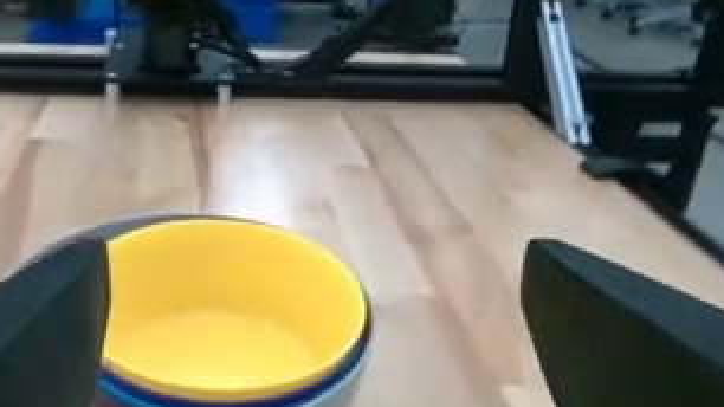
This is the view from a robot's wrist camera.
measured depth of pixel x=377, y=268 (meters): 0.496
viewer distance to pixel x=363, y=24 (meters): 0.809
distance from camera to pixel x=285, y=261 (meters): 0.367
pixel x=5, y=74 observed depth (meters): 0.720
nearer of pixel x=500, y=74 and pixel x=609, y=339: pixel x=609, y=339
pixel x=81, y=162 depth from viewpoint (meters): 0.587
